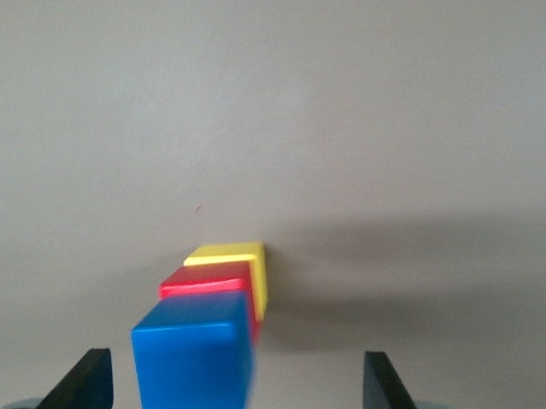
Can you see a blue block? Yes or no?
yes
camera to point (248, 46) distance pls
(Unit: inches)
12.7 in
How far away does point (81, 63) sit from the point where this was shot (inches)?
13.1 in
